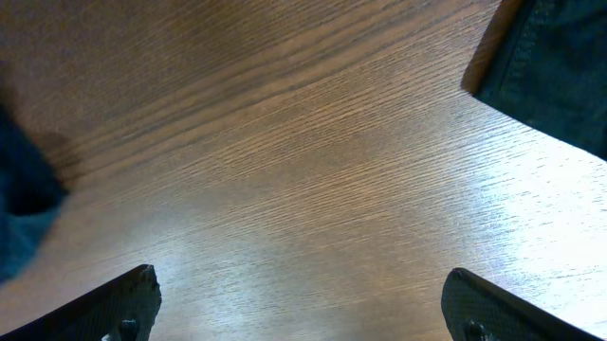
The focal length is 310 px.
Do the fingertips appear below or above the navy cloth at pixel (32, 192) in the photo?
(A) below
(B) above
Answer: A
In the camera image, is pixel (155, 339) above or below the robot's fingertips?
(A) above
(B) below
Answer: B
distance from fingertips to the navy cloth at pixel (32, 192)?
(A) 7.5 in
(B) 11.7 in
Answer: B
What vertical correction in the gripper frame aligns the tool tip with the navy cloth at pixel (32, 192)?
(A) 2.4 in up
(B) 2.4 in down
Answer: B
